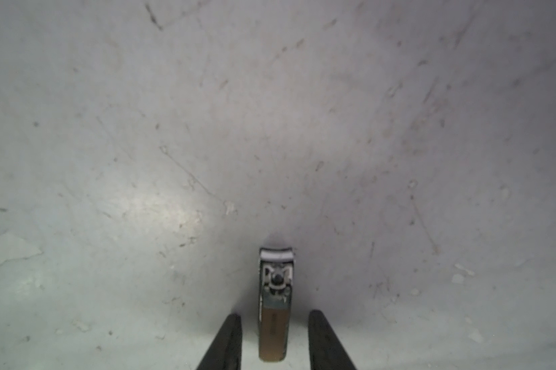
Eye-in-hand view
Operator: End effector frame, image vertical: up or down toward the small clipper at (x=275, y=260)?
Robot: Up
